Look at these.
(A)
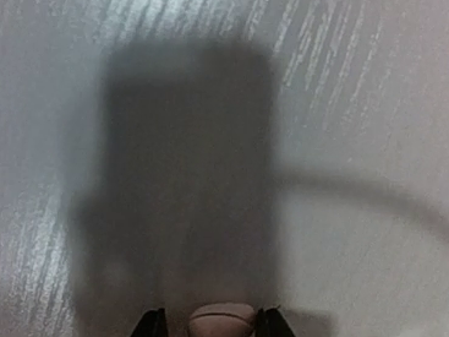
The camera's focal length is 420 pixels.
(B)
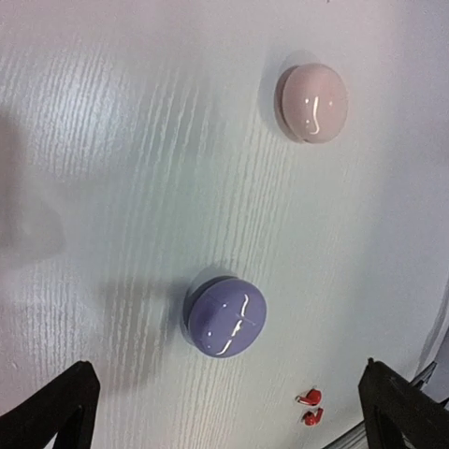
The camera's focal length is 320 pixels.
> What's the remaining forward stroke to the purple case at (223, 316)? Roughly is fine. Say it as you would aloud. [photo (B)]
Sixty-nine millimetres
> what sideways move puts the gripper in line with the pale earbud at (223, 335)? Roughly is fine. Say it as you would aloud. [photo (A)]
Right three millimetres
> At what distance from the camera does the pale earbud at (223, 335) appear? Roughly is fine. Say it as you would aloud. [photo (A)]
Eighty-six millimetres
